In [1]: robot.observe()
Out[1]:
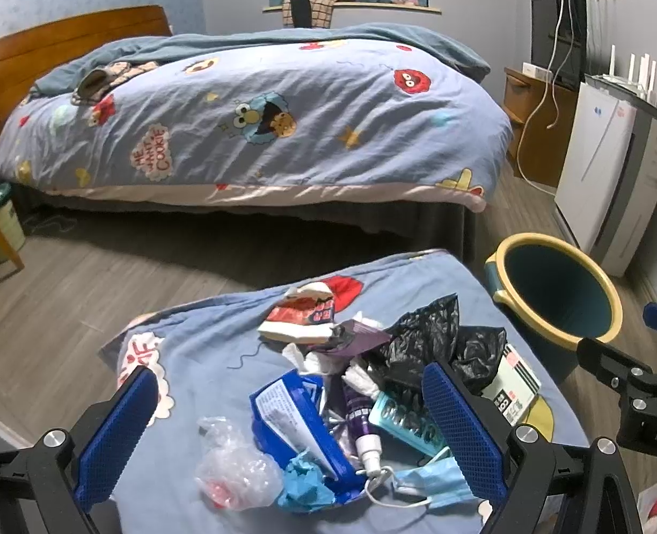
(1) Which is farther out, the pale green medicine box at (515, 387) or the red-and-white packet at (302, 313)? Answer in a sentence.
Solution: The red-and-white packet sits farther back.
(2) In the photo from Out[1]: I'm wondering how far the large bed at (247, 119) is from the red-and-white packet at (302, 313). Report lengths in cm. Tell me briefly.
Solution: roughly 48.2 centimetres
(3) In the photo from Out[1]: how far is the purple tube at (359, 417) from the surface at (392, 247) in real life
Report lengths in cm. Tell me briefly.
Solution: Estimated: 68.8 centimetres.
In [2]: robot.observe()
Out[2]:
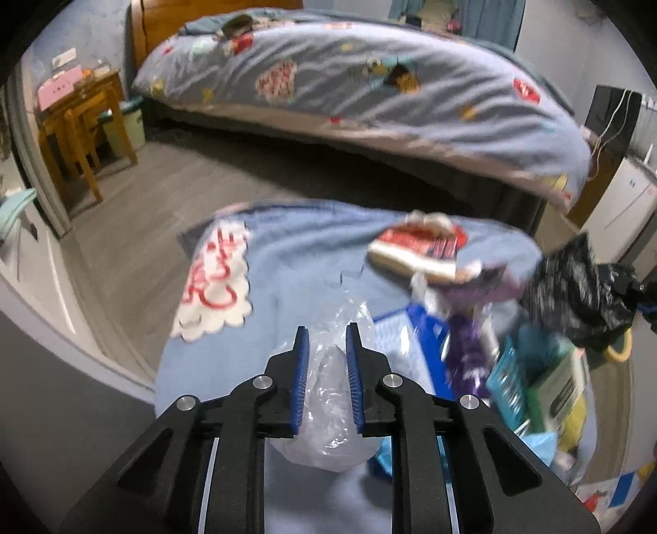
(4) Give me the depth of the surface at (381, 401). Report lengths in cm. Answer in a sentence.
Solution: I'd estimate 7.0 centimetres.
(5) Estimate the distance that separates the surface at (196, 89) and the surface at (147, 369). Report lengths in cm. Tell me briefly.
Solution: Roughly 100.5 centimetres.
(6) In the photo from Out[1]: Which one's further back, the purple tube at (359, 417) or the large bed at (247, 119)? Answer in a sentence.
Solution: The more distant is the large bed.
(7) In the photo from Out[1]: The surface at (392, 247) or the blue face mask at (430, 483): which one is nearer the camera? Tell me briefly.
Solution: the blue face mask at (430, 483)
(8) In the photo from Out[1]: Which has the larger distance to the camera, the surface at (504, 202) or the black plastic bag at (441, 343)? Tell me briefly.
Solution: Looks like the surface at (504, 202).
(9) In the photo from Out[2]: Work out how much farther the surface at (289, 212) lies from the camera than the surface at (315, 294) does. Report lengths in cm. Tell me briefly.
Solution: 5.0 centimetres, approximately.
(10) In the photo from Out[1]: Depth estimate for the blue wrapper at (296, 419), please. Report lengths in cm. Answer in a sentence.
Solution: The blue wrapper at (296, 419) sits about 27.3 centimetres away.
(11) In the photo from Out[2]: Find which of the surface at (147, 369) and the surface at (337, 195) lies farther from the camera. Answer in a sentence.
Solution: It would be the surface at (337, 195).
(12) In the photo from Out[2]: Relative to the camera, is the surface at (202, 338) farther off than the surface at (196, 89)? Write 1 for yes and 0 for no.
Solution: 0
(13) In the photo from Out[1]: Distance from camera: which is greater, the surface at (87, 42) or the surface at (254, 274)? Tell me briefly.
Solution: The surface at (87, 42), I'd say.
